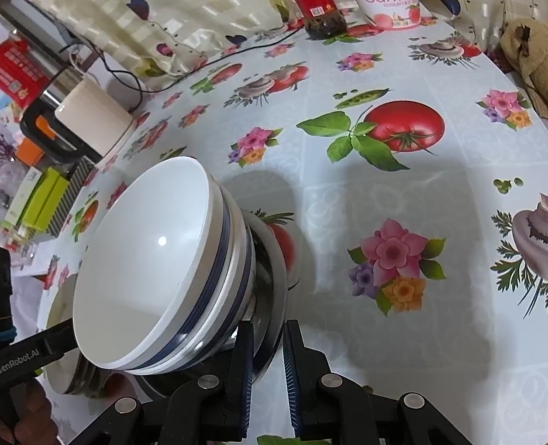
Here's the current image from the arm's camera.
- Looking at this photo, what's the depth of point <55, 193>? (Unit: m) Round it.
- Approximately 0.51 m.
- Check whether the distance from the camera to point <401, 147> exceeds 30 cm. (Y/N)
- N
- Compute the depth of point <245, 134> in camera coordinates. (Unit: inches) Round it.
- Looks like 11 in.
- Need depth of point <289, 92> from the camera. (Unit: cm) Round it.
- Point <289, 92> sits about 29 cm away.
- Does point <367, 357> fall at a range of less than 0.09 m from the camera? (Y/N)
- N
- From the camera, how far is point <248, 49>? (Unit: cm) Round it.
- About 45 cm from the camera.
